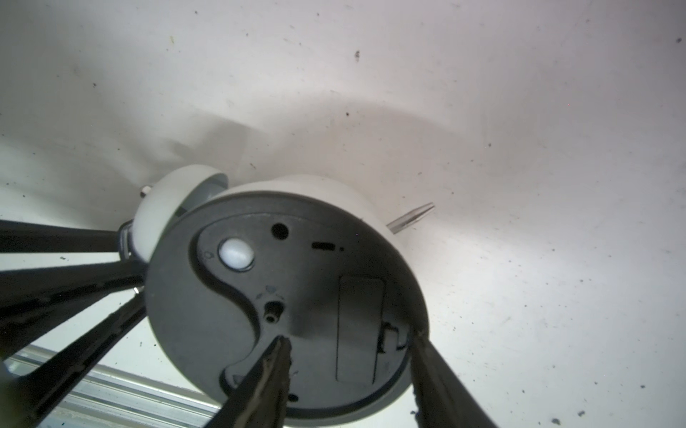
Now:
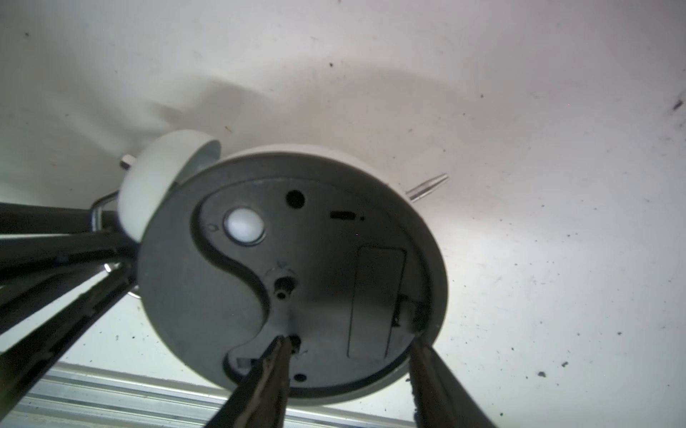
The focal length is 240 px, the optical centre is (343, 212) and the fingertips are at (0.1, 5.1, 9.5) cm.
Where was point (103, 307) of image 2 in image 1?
[128, 326]
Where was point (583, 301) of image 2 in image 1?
[602, 349]
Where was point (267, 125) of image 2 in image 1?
[277, 160]
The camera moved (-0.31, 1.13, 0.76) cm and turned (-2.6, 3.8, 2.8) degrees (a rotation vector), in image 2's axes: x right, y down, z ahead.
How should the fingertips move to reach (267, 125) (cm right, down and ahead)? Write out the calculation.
Same point in image 1: (277, 160)
Lens distortion: small
Without the rotation = (277, 160) rotated by (2.6, -3.8, -2.8) degrees = (256, 151)
Parallax in y = 151 − 125 = 26 px
Pixels from centre = 151 − 212 = -61 px
Depth = (focal length × move down − pixels from centre × move ahead) ÷ parallax = (240 × 1.13 − (-61) × 0.76) ÷ 26 = (271.2 − (-46.36)) ÷ 26 = 317.56 ÷ 26 = 12.2 cm
Right of the camera ≈ -3.9 cm
Down from the camera ≈ -4.1 cm
From the fingertips = (right, down, depth) − fingertips = (-3.9, -4.1, 12.2) − (0.1, 5.1, 9.5) = (-4.0, -9.2, 2.7) cm
Would the fingertips close on that exact spot? no
